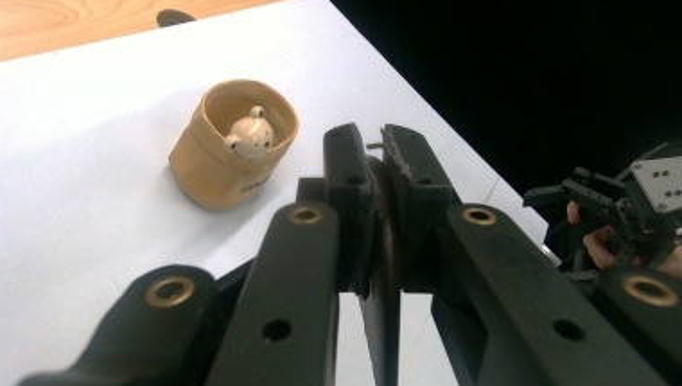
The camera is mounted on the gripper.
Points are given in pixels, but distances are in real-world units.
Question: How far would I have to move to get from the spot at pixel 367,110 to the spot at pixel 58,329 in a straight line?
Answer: approx 38.9 centimetres

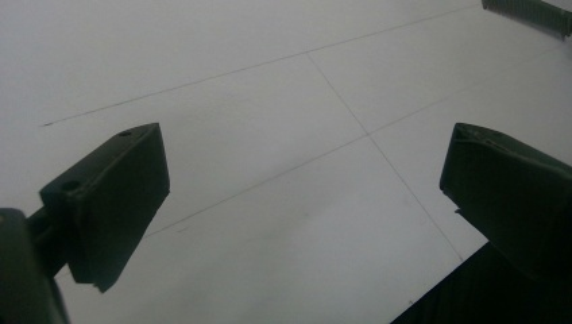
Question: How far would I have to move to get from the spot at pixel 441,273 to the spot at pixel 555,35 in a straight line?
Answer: approx 36.3 centimetres

